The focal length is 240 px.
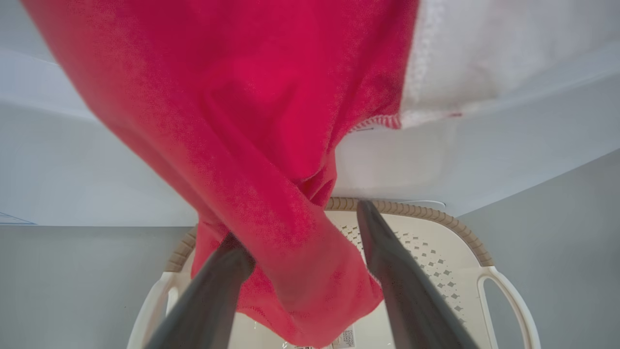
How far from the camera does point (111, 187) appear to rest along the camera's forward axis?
207 mm

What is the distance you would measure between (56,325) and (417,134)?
0.421 metres

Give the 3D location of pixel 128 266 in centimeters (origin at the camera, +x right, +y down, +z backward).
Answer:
(-22.9, 12.3, -29.6)

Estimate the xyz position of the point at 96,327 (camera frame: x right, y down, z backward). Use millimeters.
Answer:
(-245, 182, -261)

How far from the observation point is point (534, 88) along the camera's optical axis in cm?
11.4

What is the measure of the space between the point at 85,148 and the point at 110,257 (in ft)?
0.721

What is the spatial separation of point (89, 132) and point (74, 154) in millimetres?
35

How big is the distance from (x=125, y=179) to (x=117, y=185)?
0.058 ft

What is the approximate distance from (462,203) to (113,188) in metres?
0.362

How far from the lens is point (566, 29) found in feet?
0.312

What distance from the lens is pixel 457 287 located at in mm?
226

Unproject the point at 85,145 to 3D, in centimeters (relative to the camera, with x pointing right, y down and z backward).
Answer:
(-14.4, -1.6, -14.9)

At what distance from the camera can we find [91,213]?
0.261 metres

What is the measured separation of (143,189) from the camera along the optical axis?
214 millimetres

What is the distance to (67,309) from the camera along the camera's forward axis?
26.2 centimetres

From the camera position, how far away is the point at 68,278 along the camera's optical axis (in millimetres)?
275

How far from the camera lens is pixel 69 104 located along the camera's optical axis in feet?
0.392
